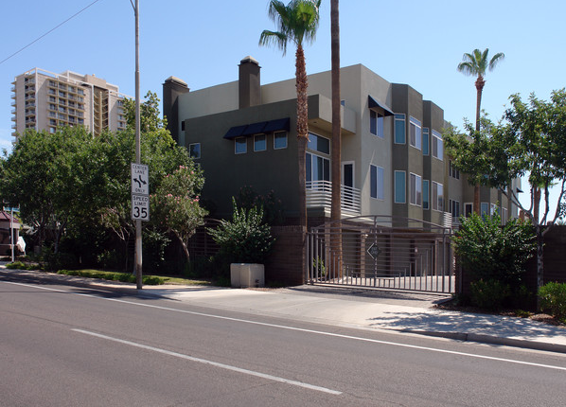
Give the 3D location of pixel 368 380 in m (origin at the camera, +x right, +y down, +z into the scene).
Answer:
(1.05, 2.18, 6.14)

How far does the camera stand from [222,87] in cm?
2909

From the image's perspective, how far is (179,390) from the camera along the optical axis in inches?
220

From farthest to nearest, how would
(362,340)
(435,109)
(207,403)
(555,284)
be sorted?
1. (435,109)
2. (555,284)
3. (362,340)
4. (207,403)

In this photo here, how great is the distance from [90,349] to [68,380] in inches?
63.8

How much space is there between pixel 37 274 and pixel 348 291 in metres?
14.1

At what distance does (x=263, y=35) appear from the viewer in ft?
67.1

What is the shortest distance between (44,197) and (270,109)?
12831mm

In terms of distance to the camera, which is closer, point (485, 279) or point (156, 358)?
point (156, 358)

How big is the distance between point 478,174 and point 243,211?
29.8 ft

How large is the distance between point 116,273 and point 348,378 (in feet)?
54.6

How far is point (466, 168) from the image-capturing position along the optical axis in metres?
12.5

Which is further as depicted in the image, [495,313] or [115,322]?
[495,313]

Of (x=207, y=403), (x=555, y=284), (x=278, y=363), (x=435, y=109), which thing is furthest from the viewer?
(x=435, y=109)

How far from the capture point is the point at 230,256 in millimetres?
19274

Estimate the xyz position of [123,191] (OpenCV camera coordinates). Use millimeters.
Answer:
(-6268, -469, 19744)

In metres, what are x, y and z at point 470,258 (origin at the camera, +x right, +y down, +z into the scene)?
(4.79, 1.41, 12.64)

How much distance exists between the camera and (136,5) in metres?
16.7

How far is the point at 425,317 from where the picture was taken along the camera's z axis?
458 inches

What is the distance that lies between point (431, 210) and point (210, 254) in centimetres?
1469

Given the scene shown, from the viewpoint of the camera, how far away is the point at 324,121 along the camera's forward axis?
23.2 m

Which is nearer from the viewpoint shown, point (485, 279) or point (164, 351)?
point (164, 351)

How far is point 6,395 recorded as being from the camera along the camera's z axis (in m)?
5.36
